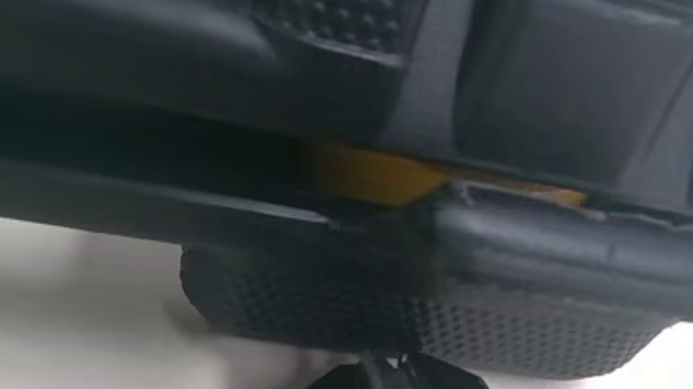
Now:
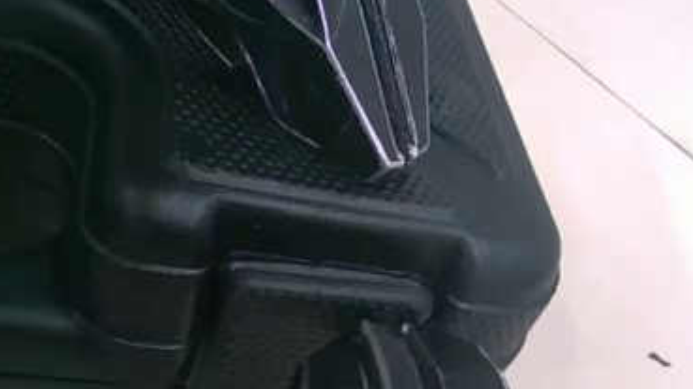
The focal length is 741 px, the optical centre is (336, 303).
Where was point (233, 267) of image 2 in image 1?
moved
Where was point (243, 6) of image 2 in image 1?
out of view
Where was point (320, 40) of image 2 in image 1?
out of view
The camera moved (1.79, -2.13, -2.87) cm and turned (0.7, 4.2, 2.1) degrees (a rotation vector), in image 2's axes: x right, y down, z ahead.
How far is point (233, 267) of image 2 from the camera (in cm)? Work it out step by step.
In image 1: it moved, so can't triangulate
Depth by eye: about 8.8 cm
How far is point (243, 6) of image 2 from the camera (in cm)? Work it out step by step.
In image 1: out of view, so can't triangulate
Depth by eye: about 8.6 cm
